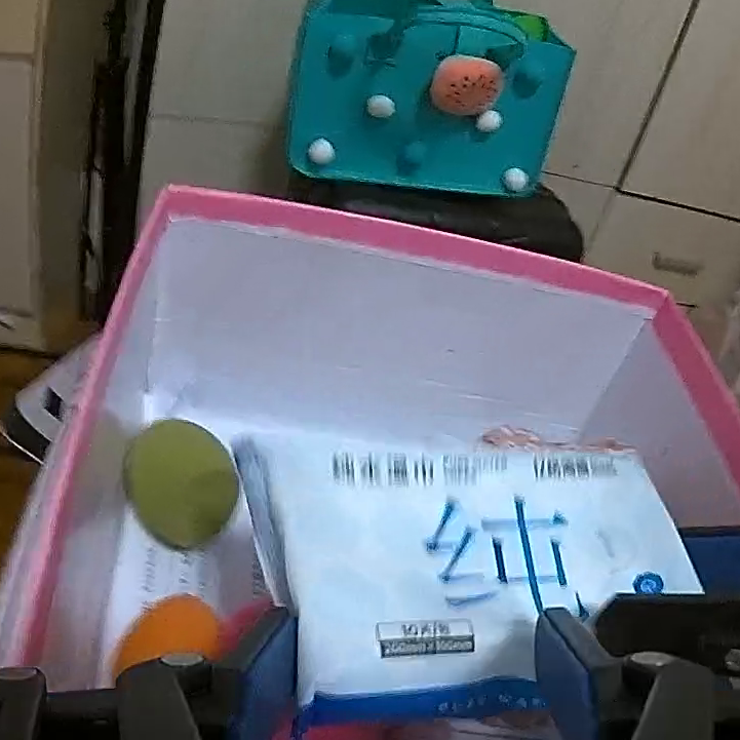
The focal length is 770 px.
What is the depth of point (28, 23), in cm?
84.2
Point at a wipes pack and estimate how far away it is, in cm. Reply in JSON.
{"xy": [415, 565], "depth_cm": 17.6}
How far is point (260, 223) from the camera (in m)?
0.265
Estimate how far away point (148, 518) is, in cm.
26.0
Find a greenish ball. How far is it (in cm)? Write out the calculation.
Pixel: (182, 481)
Endpoints: (141, 521), (220, 442)
Span in pixels = √((220 - 141)² + (521 - 442)²) = 112 px
Actual span ≈ 4.1 cm
Distance = focal length × actual span / span in pixels = 770 × 4.1 / 112 = 28.2 cm
